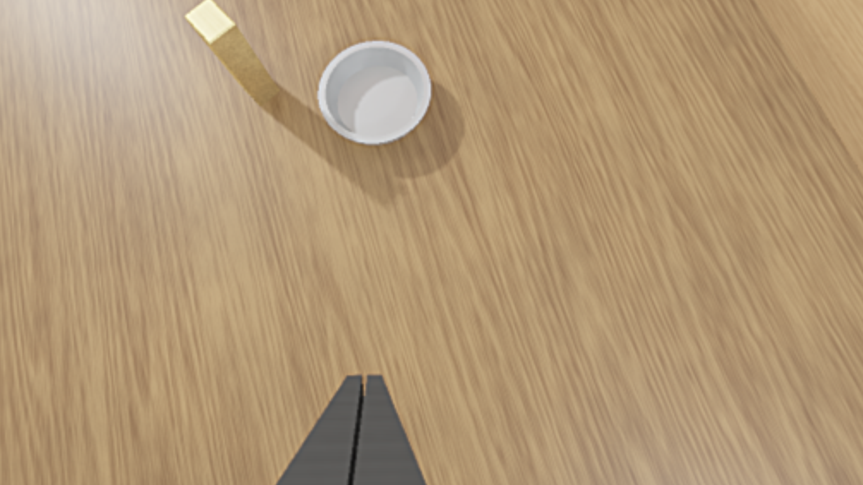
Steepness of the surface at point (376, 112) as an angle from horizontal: 0°
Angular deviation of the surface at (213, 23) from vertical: 89°
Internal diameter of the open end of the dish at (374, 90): 0.05m
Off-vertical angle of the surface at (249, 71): 0°
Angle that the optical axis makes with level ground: 80°
